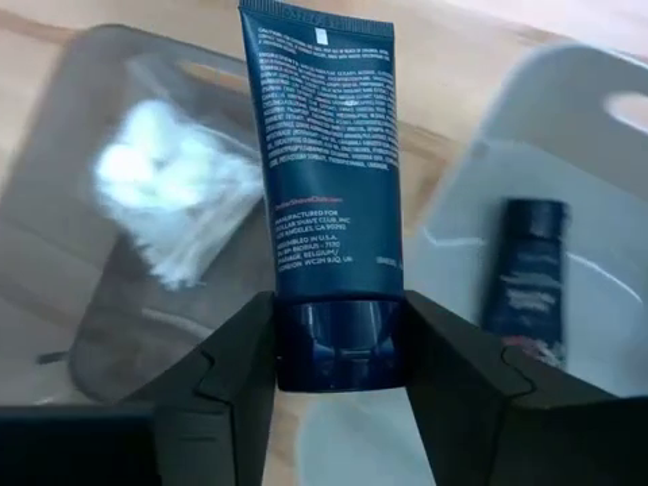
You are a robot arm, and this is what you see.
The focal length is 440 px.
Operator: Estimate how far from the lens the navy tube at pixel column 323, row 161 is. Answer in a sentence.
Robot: Its depth is about 96 millimeters.
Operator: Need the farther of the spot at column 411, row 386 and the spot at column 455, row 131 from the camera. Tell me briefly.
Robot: The spot at column 455, row 131, by depth.
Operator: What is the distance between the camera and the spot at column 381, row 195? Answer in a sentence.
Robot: The spot at column 381, row 195 sits about 99 millimeters away.
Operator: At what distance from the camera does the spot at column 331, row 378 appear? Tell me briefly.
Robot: Roughly 89 millimeters from the viewpoint.
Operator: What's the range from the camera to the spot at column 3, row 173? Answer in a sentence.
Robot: I'd say 276 millimeters.
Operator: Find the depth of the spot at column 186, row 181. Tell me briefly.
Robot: Estimated at 218 millimeters.
